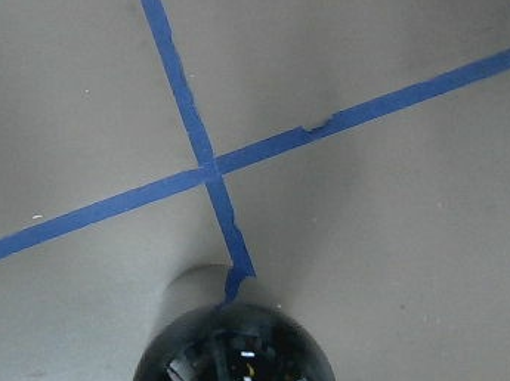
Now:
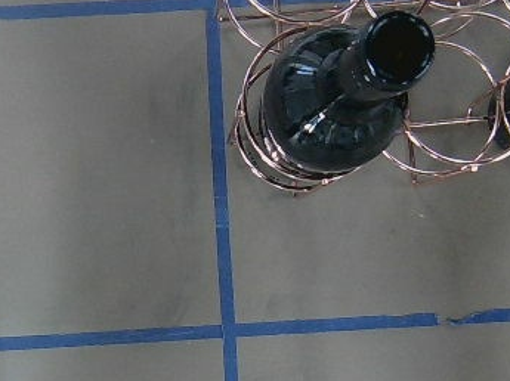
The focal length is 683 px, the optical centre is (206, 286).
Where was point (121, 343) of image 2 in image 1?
[506, 68]
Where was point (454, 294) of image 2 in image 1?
out of view
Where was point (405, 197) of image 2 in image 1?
out of view
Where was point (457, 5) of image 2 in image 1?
out of view
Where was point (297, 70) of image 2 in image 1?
out of view
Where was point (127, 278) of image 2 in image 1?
out of view
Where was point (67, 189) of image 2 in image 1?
out of view
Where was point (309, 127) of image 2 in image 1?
out of view
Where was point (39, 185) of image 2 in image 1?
out of view
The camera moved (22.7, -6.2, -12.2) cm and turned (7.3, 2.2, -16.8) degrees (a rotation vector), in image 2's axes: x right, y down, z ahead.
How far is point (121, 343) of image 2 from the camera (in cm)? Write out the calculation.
Match in image 1: (506, 68)
Lens distortion: small
Without the rotation = (506, 68) rotated by (-7.3, -2.2, 16.8) degrees = (505, 249)
Disparity in x = 505 - 121 = 384 px
Pixels from centre = 505 - 206 = 299 px
Depth = (focal length × move right - pixels from centre × move ahead) / disparity = (683 × 22.7 - 299 × (-12.2)) / 384 = (15504.1 - (-3647.8)) / 384 = 19151.9 / 384 = 49.9 cm
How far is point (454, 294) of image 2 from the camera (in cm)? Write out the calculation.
Match in image 1: out of view, so can't triangulate
Depth by eye ≈ 50.3 cm
